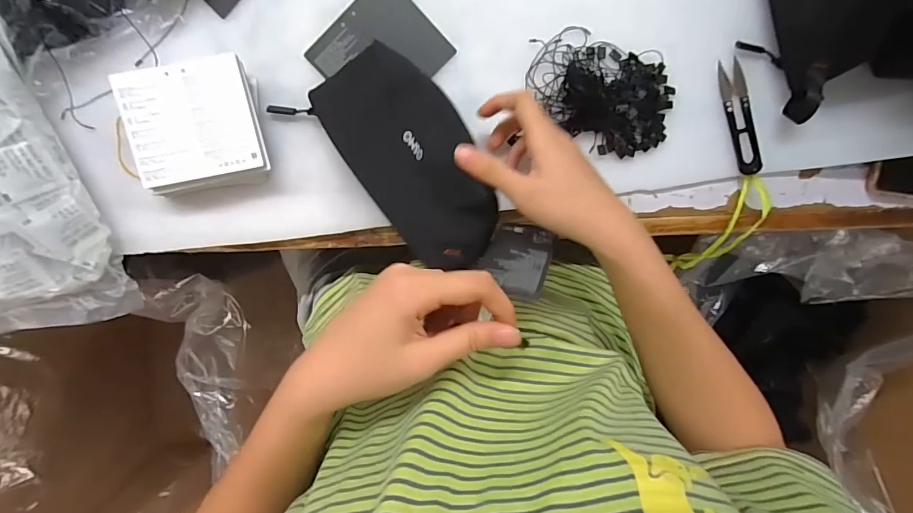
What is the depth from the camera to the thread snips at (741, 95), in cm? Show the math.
Opposite edges: (734, 57), (758, 173)
Real span parallel to the image plane: about 10.5 cm
Span in pixels = sqrt((758 - 734)^2 + (173 - 57)^2) = 118 px
Focal length: about 430 px
Depth = focal length * real span / span in pixels = 430 * 10.5 / 118 = 38.3 cm
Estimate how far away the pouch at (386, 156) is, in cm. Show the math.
Opposite edges: (325, 79), (490, 242)
Real span parallel to the image plane: about 18.6 cm
Span in pixels = sqrt((490 - 325)^2 + (242 - 79)^2) = 232 px
Depth = focal length * real span / span in pixels = 430 * 18.6 / 232 = 34.5 cm
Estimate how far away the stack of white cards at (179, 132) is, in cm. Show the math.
Opposite edges: (118, 127), (255, 102)
Real span parallel to the image plane: about 11.7 cm
Span in pixels = sqrt((255 - 118)^2 + (127 - 102)^2) = 139 px
Depth = focal length * real span / span in pixels = 430 * 11.7 / 139 = 36.2 cm
